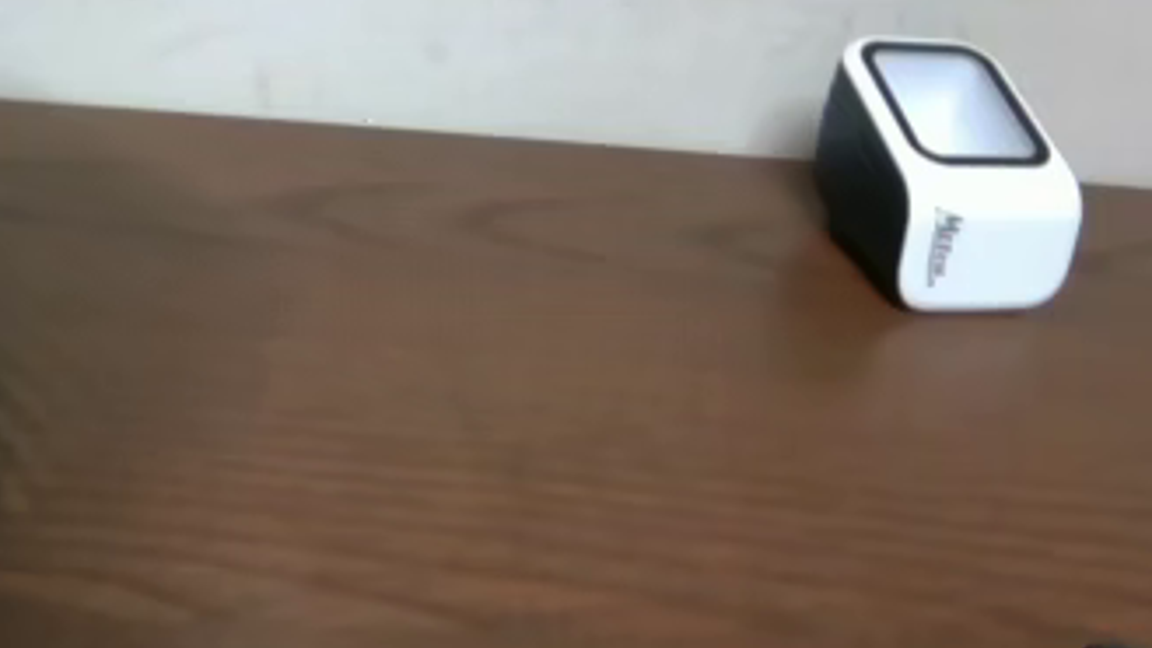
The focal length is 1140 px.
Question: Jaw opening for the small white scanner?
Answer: That'd be about 112 mm.

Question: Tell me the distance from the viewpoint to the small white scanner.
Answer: About 479 mm from the camera.

